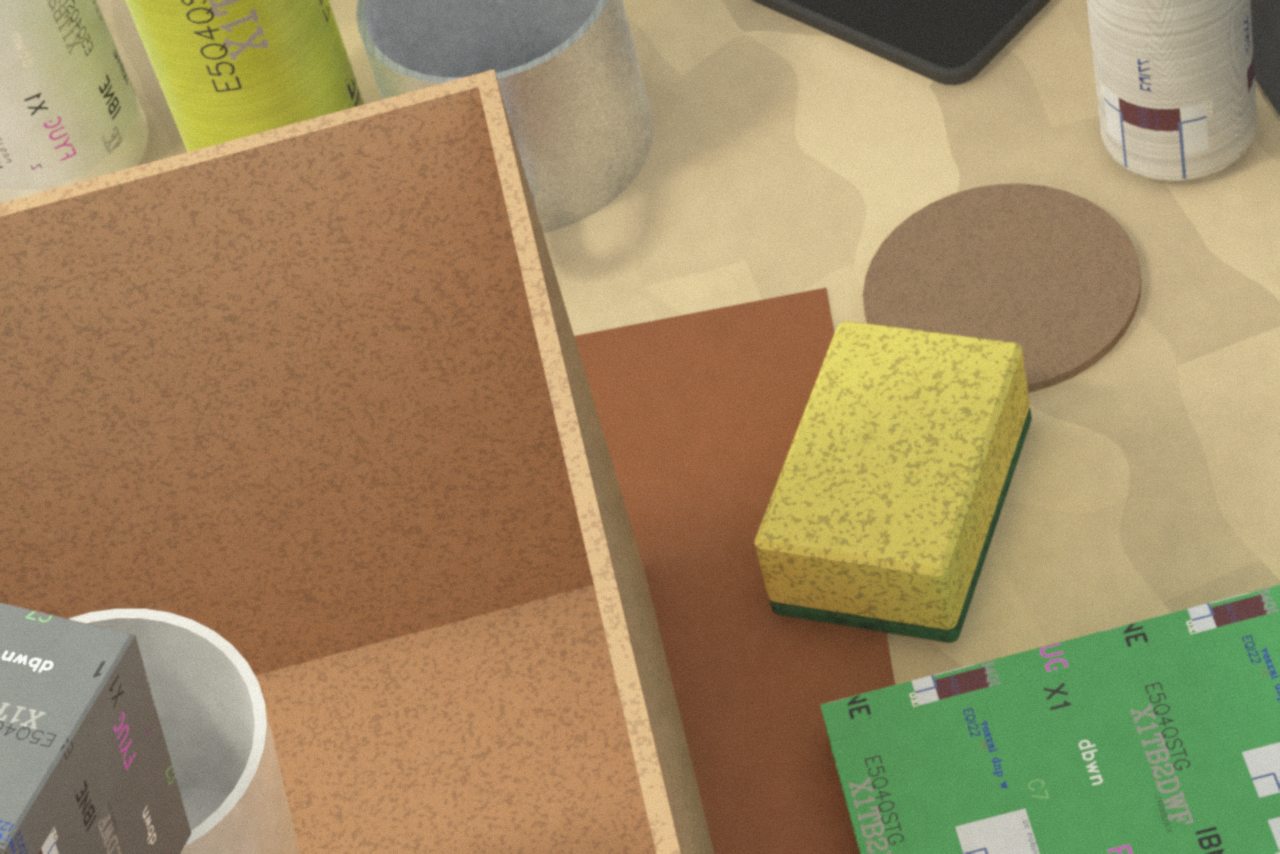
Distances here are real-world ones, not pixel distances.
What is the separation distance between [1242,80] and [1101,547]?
6.95 inches

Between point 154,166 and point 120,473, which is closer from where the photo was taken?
point 154,166

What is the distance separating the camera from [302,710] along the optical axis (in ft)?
3.34

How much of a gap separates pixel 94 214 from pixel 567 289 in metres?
0.28

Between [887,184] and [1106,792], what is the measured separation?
0.28 meters

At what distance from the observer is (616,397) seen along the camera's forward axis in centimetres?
108.3

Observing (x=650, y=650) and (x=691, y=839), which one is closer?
(x=691, y=839)

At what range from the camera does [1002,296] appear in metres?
1.07

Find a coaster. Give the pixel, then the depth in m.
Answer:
[1011, 276], 1.080 m

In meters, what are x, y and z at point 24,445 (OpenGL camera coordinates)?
(-0.178, -0.005, -0.935)

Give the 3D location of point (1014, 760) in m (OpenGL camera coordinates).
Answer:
(0.109, -0.097, -0.936)

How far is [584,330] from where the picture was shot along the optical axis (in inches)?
43.56

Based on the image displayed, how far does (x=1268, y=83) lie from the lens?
1755 mm

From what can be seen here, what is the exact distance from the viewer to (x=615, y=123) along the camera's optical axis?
1126 millimetres

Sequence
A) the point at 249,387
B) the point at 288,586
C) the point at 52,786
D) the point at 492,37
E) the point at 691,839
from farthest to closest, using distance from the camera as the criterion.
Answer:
1. the point at 492,37
2. the point at 288,586
3. the point at 249,387
4. the point at 691,839
5. the point at 52,786

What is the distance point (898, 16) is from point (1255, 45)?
63.8 cm

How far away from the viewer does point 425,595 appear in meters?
1.02

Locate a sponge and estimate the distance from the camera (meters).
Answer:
[895,481], 0.989 meters

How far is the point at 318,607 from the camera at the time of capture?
1.01 m
